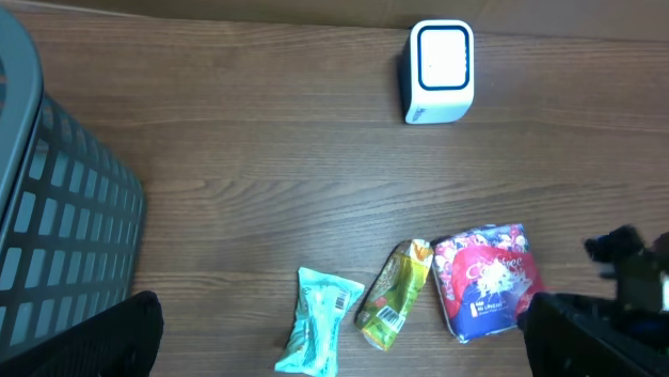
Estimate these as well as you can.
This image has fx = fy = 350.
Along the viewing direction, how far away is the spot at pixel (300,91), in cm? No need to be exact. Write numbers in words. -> fifty-two centimetres
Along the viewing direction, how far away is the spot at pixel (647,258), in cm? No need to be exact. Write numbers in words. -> twenty-eight centimetres
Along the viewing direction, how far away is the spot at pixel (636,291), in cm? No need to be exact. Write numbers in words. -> twenty-eight centimetres
